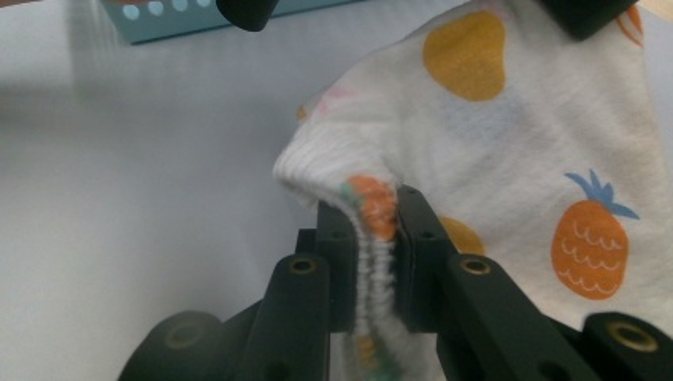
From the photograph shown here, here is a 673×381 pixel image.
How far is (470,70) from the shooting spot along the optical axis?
0.119 m

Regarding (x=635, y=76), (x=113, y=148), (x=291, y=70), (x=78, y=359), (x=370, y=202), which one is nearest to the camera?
(x=370, y=202)

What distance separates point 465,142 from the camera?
4.50 inches

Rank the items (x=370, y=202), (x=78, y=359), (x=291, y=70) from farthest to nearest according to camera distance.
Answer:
1. (x=291, y=70)
2. (x=78, y=359)
3. (x=370, y=202)

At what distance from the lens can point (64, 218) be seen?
6.38 inches

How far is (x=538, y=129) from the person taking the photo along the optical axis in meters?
0.113

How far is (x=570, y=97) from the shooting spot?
11.4 cm

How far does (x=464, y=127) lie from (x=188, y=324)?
100 mm

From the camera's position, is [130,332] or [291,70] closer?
[130,332]

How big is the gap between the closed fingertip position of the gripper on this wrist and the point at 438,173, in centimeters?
2.7

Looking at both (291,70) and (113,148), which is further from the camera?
(291,70)

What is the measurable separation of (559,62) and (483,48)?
26 millimetres

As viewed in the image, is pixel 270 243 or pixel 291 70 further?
pixel 291 70

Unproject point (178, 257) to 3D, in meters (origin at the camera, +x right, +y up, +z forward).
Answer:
(-0.070, -0.030, 0.152)

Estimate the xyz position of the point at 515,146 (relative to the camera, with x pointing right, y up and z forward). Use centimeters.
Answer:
(5.8, 1.4, 11.2)

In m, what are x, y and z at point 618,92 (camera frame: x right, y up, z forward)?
(0.090, 0.031, 0.109)

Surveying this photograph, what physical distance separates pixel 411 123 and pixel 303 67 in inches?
5.18

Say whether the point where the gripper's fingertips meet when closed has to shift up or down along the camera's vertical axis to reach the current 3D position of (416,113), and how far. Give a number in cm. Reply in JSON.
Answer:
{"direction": "up", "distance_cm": 3.3}

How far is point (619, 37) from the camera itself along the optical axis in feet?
0.349

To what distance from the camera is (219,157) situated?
0.183 m

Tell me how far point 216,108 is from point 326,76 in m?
0.071

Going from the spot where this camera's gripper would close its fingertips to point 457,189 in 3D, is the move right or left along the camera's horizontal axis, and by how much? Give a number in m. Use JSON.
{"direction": "right", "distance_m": 0.029}

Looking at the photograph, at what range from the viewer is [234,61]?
0.751ft

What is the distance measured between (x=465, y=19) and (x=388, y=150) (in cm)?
6.0

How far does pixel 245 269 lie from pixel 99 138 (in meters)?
0.118

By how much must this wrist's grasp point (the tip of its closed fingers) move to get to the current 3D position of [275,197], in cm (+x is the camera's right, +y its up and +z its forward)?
(-3.9, 0.3, 5.8)

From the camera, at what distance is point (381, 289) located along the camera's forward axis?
0.081 meters
